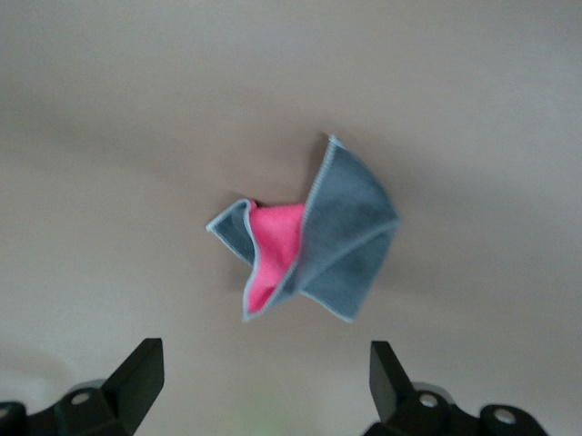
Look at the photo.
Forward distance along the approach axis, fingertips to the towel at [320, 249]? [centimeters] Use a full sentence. To be level with the towel at [320, 249], the gripper must still advance 21 cm.
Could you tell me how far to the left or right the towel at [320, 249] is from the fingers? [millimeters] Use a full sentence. Laterally, the towel at [320, 249] lies away from the gripper tips by 42 mm right.
